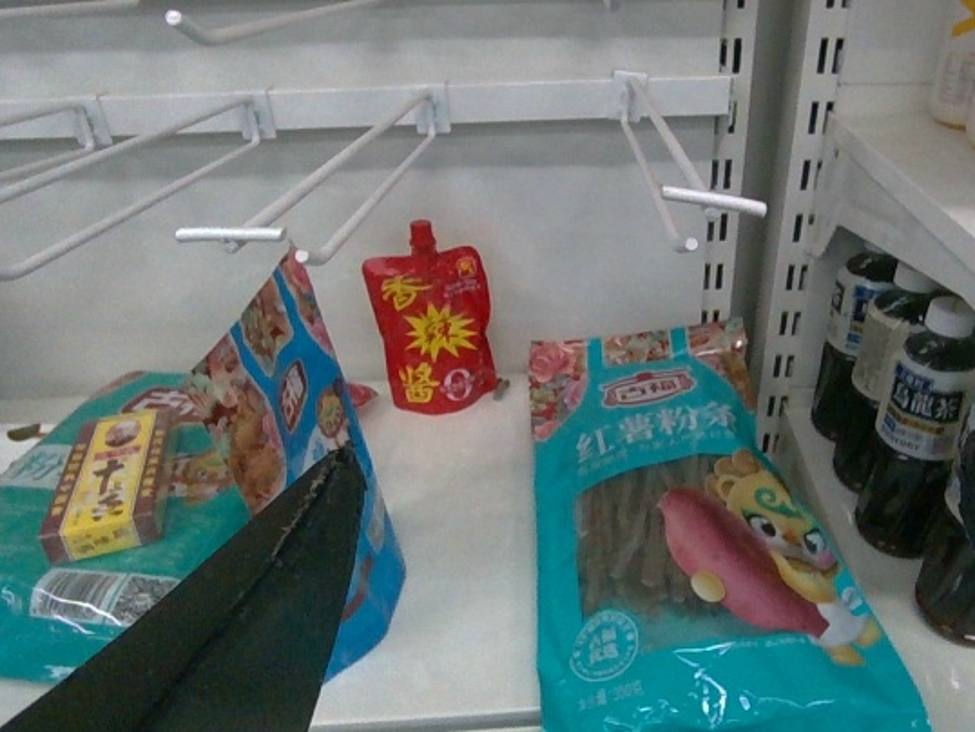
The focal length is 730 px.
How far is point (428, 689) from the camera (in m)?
0.419
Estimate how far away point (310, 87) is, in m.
0.551
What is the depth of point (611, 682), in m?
0.390
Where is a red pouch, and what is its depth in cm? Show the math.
Pixel: (430, 336)
Endpoints: (379, 329), (490, 303)
Size in the image = sqrt((490 - 379)**2 + (329 - 303)**2) = 114 px
Physical size ~ 9.5 cm
Distance = focal length * physical size / size in the image = 730 * 9.5 / 114 = 60.8 cm
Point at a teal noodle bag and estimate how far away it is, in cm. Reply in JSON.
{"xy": [693, 553], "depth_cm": 44.5}
